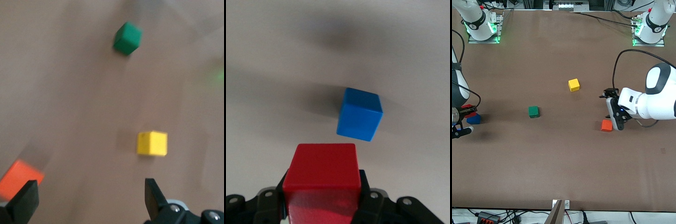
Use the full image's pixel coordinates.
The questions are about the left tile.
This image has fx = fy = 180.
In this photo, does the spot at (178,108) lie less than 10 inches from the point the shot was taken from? no
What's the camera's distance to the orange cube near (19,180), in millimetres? Close to 267 millimetres.
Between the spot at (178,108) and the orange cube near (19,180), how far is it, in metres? 0.456 metres or so.
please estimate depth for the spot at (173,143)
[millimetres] About 510 millimetres from the camera.
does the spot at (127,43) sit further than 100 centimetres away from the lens no
